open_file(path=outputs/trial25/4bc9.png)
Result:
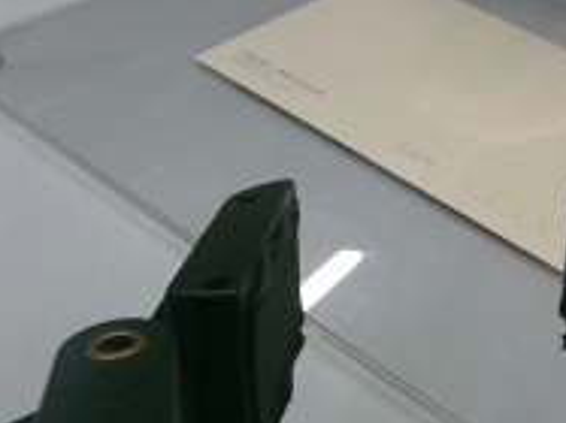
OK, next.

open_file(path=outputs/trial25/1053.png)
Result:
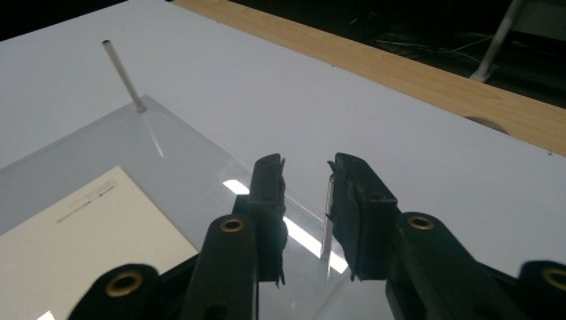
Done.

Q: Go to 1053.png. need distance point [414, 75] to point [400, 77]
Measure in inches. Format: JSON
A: {"value_in": 0.6}
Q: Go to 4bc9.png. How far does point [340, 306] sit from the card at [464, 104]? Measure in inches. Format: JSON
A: {"value_in": 4.8}
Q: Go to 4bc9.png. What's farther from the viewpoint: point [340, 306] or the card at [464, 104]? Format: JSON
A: {"value": "card at [464, 104]"}
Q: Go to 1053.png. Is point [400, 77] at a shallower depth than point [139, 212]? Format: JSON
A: {"value": false}
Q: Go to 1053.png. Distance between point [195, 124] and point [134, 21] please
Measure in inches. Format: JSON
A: {"value_in": 10.8}
